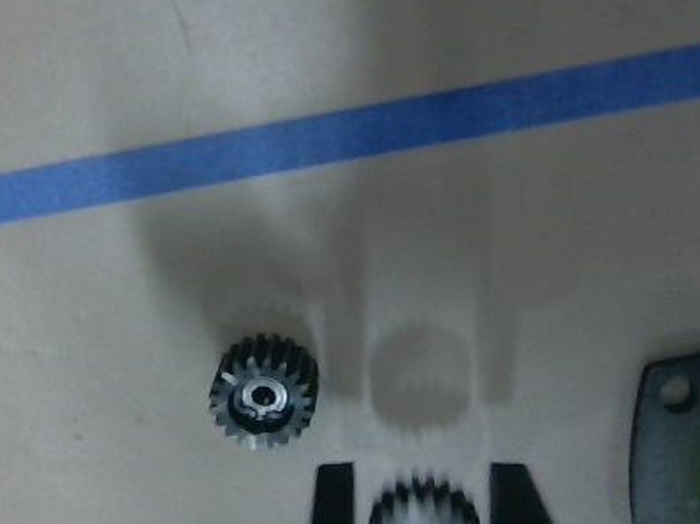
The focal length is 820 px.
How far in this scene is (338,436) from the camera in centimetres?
18.1

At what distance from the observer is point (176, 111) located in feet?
0.51

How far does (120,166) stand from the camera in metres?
0.16

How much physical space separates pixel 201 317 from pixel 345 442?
0.04m

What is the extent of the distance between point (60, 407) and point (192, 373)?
0.03m

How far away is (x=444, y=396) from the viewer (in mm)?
176

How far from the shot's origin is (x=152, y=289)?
0.17 meters

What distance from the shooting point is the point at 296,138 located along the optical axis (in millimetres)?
156

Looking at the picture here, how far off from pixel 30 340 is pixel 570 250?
0.11 metres

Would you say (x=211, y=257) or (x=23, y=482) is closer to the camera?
(x=211, y=257)

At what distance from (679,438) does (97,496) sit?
0.13 meters

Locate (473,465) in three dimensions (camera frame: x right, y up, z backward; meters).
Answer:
(0.027, -0.045, -0.182)

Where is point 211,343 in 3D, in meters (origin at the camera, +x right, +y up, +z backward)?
(-0.029, -0.017, -0.173)

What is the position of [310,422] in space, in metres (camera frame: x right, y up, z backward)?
(-0.009, -0.035, -0.180)

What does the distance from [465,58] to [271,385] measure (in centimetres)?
7.6

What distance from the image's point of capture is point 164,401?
179 mm

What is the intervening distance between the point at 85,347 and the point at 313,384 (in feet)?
0.16

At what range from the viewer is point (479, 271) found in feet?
0.54

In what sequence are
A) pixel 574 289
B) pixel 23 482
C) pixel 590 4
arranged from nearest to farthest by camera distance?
pixel 590 4 → pixel 574 289 → pixel 23 482

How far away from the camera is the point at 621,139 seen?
0.503ft

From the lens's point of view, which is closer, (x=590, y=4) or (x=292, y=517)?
(x=590, y=4)

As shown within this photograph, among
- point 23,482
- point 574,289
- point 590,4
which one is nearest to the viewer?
point 590,4
